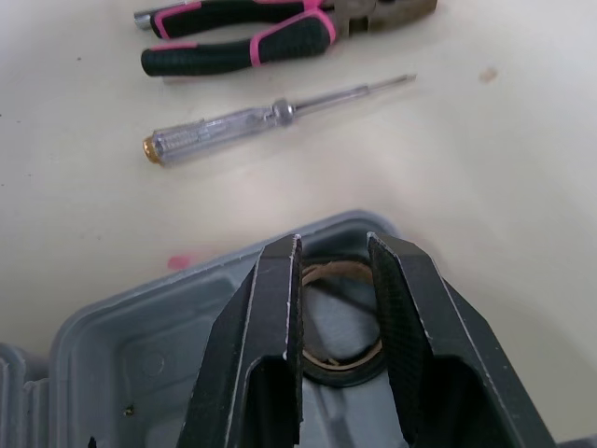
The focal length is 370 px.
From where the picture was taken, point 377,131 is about 15.7 centimetres away.
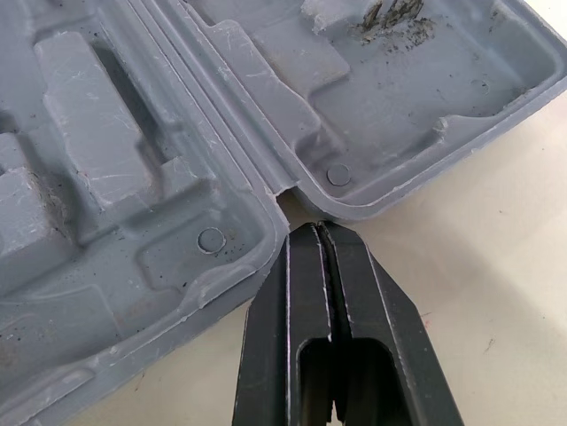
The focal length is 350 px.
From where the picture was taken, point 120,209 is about 9.8 centimetres away.
